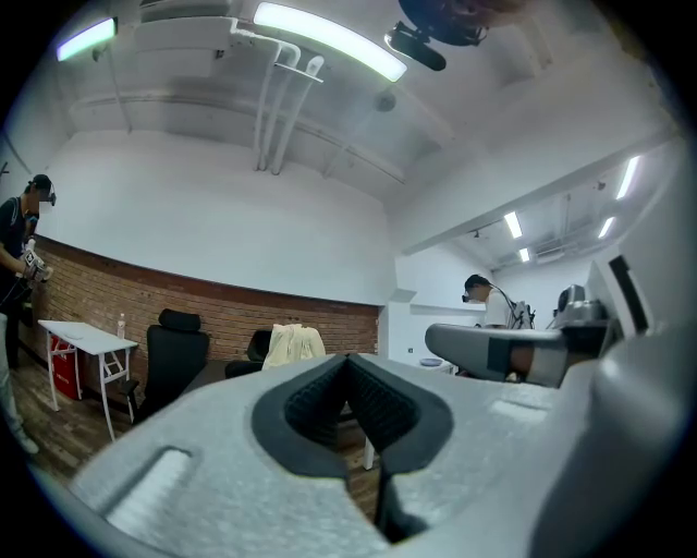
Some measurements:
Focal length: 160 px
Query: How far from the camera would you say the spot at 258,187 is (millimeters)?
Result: Around 1540 mm.
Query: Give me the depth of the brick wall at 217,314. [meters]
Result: Depth: 1.25 m.
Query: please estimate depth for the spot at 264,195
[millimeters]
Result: I'd estimate 1562 mm.
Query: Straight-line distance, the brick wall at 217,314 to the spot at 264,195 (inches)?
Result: ~51 in
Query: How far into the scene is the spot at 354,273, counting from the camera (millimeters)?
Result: It's about 1939 mm away.
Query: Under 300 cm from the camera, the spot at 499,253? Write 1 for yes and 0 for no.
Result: 0
